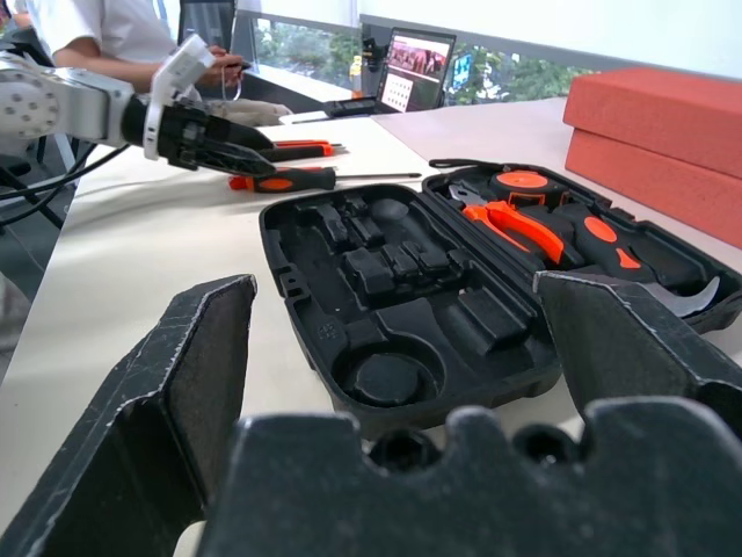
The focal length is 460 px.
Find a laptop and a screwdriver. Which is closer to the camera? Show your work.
Laptop: pixel (419, 58), depth ≈ 99.8 cm
Screwdriver: pixel (290, 180), depth ≈ 46.0 cm
Compare the depths: 46.0 < 99.8
Answer: screwdriver
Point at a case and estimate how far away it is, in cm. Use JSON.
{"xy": [413, 304], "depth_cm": 28.3}
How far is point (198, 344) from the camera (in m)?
0.067
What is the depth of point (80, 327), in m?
0.304
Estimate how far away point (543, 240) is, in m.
0.344
